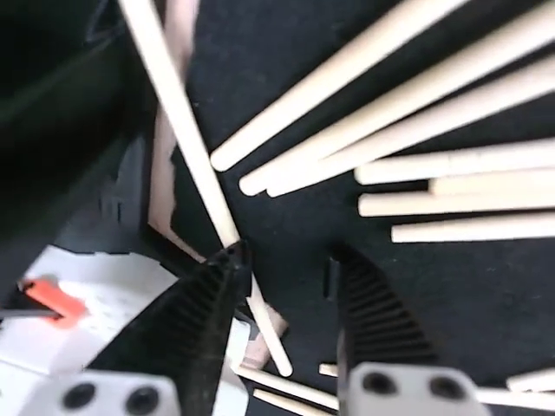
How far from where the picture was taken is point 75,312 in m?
0.140

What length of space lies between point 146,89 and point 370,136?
0.185 ft

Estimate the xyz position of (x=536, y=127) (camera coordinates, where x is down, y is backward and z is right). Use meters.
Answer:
(-0.016, -0.083, 0.056)

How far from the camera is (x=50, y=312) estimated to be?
5.32 inches

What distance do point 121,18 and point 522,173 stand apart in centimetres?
9.4

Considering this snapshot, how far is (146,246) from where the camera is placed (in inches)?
5.37

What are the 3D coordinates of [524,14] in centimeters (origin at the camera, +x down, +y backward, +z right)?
(-3.4, -7.1, 4.6)

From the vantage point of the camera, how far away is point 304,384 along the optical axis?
18.8 centimetres

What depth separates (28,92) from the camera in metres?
0.067

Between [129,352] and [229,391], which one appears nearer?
[129,352]

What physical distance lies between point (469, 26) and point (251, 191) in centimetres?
6.2

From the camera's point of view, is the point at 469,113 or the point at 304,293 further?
the point at 304,293

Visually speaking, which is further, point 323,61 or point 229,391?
point 229,391

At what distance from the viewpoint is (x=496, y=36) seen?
73 millimetres

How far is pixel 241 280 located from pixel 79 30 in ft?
0.254

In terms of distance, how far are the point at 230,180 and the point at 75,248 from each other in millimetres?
71

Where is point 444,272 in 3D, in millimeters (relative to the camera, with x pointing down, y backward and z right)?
(21, -119, 52)

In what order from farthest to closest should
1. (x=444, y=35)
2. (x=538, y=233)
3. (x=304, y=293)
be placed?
(x=304, y=293), (x=538, y=233), (x=444, y=35)

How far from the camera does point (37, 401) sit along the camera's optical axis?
71 mm

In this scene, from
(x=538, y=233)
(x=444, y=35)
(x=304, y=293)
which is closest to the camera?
(x=444, y=35)

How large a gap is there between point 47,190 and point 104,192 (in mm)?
45

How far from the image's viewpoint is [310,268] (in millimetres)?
131

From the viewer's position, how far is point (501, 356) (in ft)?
0.464
